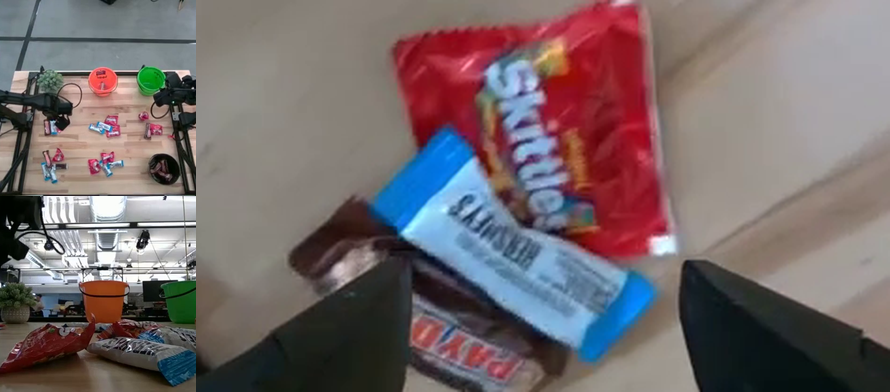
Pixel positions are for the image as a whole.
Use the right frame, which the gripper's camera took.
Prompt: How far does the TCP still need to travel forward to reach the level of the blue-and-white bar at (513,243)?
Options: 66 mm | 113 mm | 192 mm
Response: 66 mm

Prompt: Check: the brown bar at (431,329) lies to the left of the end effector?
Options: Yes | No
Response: Yes

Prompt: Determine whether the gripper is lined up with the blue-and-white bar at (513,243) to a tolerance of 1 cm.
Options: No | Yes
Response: No

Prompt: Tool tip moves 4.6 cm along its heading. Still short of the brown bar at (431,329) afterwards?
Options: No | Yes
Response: Yes

